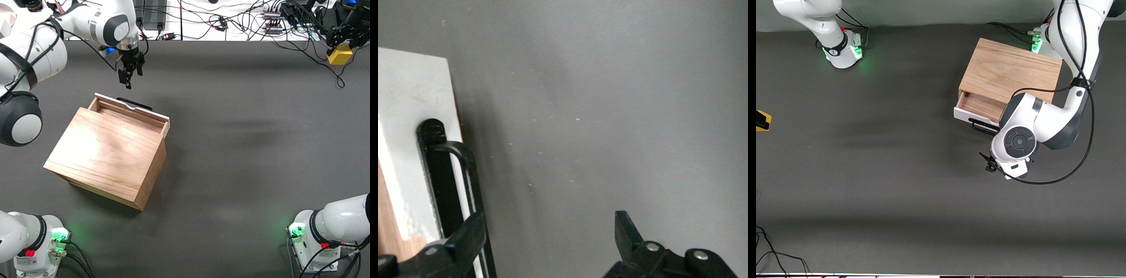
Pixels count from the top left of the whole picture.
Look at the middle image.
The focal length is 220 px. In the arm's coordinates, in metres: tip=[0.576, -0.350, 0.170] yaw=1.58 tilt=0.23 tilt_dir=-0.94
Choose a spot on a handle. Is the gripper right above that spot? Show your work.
Handle: pixel (441, 168)
Spot straight below the gripper: (580, 156)
Error right in the image: about -0.102 m
Error up in the image: about 0.032 m (measured parallel to the ground, though from here the point appears below the landing spot)
Image right, in the arm's axes = (cos(yaw), sin(yaw)) = (cos(1.58), sin(1.58)) = (-0.009, 1.000)
Image up, in the arm's axes = (-sin(yaw), cos(yaw)) = (-1.000, -0.009)
Move = error right * image right + error up * image up = -0.102 * (-0.009, 1.000) + 0.032 * (-1.000, -0.009) = (-0.031, -0.102) m
Target = tip + move = (0.576, -0.350) + (-0.031, -0.102) = (0.545, -0.452) m
Length of the move = sqrt((-0.031)^2 + (-0.102)^2) = 0.107 m
Lined up (within 0.02 m)? 0.107 >= 0.02, so no
